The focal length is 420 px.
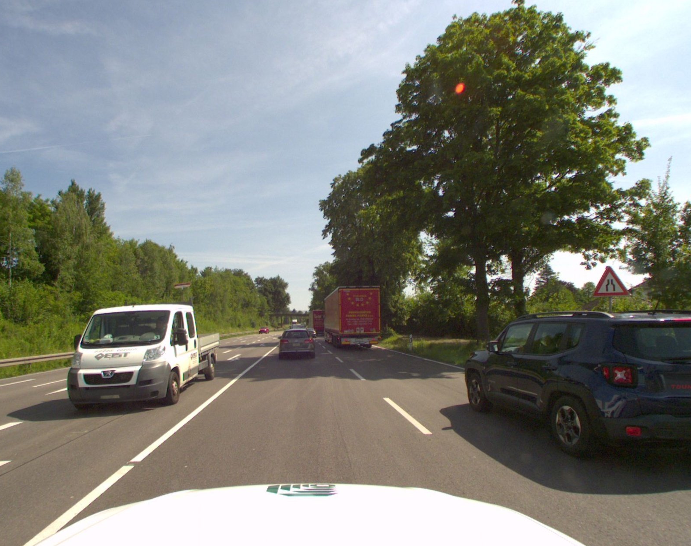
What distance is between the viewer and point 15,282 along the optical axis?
3308 centimetres

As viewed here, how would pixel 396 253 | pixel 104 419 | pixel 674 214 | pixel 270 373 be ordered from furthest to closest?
1. pixel 396 253
2. pixel 674 214
3. pixel 270 373
4. pixel 104 419

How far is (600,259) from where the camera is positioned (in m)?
23.4

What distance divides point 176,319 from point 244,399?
7.75 feet

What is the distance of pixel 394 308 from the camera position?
142ft

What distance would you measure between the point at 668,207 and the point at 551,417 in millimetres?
14162

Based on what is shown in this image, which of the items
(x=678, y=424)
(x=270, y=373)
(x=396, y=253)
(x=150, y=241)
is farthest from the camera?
(x=150, y=241)

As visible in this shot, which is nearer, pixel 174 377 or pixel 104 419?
pixel 104 419

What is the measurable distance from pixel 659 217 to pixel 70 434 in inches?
730

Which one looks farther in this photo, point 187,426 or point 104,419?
point 104,419

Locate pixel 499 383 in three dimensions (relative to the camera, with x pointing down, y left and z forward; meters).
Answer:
(1.66, -2.26, 6.53)

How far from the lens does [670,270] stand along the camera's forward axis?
15.6 meters

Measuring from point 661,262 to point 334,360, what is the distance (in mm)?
12159

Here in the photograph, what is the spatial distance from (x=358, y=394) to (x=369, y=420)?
263 centimetres

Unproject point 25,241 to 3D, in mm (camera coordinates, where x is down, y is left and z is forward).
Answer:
(-2675, 26414, 32278)

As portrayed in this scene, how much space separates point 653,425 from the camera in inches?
157

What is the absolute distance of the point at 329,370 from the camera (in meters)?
14.4

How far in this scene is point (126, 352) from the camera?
7613 mm

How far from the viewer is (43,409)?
8027 mm

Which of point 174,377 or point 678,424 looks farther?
point 174,377

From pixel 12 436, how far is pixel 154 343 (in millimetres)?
2884

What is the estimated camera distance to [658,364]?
4.15 meters

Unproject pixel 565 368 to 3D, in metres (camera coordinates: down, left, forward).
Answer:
(1.11, -2.50, 5.14)
